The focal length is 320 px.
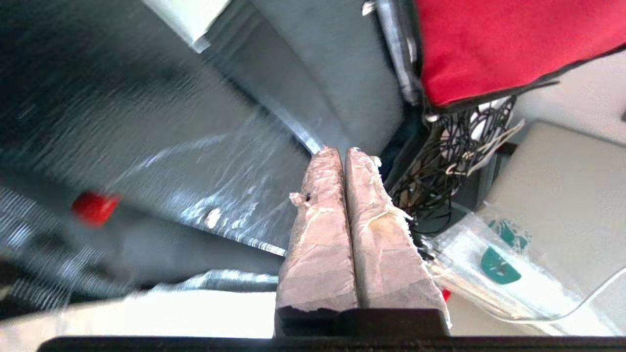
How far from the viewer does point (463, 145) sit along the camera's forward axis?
74.1 centimetres

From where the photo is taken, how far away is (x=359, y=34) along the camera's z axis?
0.600ft

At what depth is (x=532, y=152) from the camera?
0.831m

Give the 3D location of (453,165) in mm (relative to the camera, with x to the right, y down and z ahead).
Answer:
(325, -33, 739)

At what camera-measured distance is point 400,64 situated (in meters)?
0.224

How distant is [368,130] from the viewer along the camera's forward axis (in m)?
0.242

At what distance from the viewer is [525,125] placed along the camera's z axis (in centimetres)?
86.5

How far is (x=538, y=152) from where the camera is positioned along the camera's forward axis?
2.706ft

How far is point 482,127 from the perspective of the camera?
76.7 centimetres

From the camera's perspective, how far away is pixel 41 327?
0.129 metres

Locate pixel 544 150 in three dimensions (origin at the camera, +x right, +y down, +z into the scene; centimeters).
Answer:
(60.2, -7.6, 82.0)

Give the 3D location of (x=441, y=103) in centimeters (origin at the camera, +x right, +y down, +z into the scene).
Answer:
(11.1, -6.7, 27.6)
